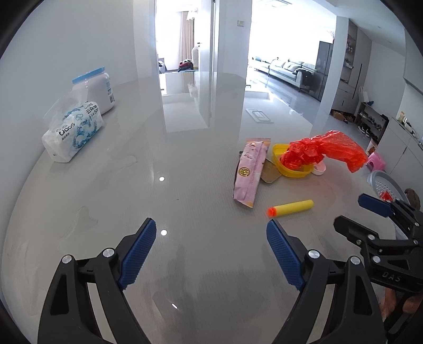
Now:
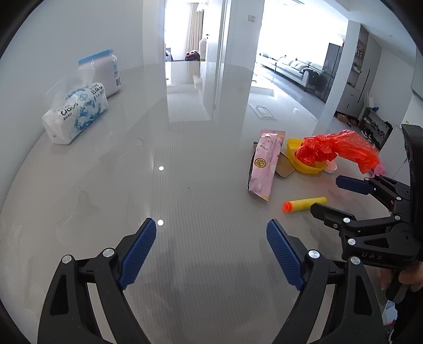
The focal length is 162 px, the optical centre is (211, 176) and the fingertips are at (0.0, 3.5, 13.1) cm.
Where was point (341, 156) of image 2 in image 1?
[329, 157]
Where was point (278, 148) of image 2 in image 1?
[263, 155]
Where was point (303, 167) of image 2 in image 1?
[288, 171]
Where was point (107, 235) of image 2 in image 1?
[107, 243]
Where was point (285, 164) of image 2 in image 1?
[271, 170]
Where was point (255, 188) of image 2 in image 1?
[239, 196]
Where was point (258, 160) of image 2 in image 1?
[242, 169]
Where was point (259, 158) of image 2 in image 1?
[243, 167]
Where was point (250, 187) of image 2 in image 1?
[235, 196]
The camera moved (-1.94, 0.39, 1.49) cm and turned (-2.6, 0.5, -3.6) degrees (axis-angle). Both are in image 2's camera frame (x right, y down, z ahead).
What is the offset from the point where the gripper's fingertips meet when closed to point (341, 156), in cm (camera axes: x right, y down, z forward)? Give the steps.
Match in image 1: (329, 157)
Lens distortion: too large to triangulate
Estimated depth ≈ 19.4 cm
Right of the camera ≈ 20.4 cm
Down from the camera ≈ -3.2 cm
Offset = (right, down, depth) - fingertips = (20.4, -3.2, 19.4) - (0.0, 3.5, 13.1) = (20.4, -6.7, 6.3) cm
If I closed now, would that point be between the fingertips? no
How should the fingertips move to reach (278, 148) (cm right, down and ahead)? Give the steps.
Match in image 1: (263, 155)
Lens distortion: too large to triangulate
Estimated depth ≈ 22.6 cm
Right of the camera ≈ 10.0 cm
Down from the camera ≈ -4.3 cm
Offset = (right, down, depth) - fingertips = (10.0, -4.3, 22.6) - (0.0, 3.5, 13.1) = (10.0, -7.8, 9.5) cm
If I closed now, would that point be between the fingertips? no
